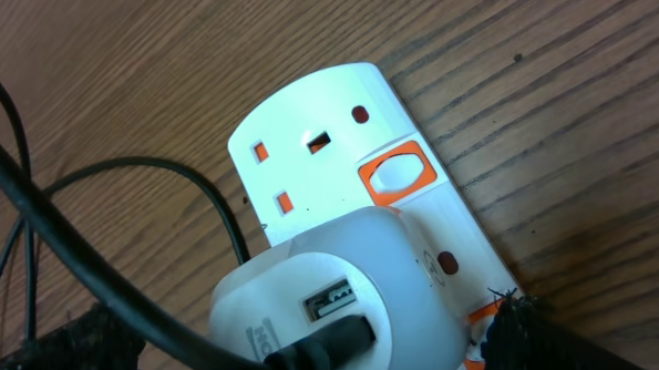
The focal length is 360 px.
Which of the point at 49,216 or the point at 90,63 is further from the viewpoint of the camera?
the point at 90,63

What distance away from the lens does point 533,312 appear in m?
0.083

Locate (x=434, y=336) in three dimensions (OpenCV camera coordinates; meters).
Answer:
(0.022, 0.032, 0.077)

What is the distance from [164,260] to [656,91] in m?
0.212

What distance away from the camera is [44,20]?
254 mm

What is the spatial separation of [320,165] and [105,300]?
0.081 m

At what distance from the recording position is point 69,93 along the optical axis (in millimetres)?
235

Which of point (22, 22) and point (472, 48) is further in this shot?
point (22, 22)

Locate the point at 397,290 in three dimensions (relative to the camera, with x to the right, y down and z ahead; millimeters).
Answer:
(15, 23, 78)

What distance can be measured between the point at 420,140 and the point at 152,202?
0.150 meters

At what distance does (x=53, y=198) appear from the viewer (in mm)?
233

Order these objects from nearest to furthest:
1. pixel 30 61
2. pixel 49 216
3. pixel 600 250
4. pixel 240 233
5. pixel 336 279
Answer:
pixel 49 216
pixel 336 279
pixel 600 250
pixel 240 233
pixel 30 61

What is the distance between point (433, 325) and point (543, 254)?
0.207ft

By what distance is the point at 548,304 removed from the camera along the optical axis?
0.381ft

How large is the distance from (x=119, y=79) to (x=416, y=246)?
0.697 feet

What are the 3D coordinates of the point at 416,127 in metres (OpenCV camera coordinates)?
(0.030, -0.020, 0.125)

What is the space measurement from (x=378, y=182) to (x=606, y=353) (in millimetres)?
69

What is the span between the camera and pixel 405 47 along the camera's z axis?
142mm

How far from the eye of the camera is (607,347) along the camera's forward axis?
0.358 ft

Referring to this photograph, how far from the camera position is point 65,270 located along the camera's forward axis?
222 mm

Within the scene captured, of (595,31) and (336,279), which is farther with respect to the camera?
(595,31)

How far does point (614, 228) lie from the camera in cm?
11.1

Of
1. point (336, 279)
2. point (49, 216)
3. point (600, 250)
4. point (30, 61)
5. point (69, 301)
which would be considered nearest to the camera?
point (49, 216)
